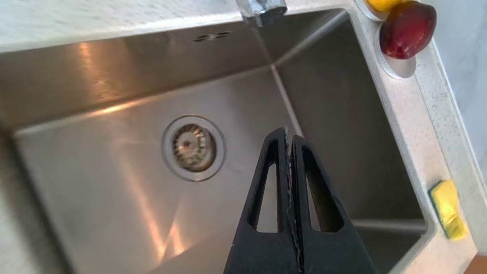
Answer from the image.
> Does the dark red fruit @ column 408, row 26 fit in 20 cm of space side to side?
yes
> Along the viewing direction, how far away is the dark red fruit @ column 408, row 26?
approx. 47.6 cm
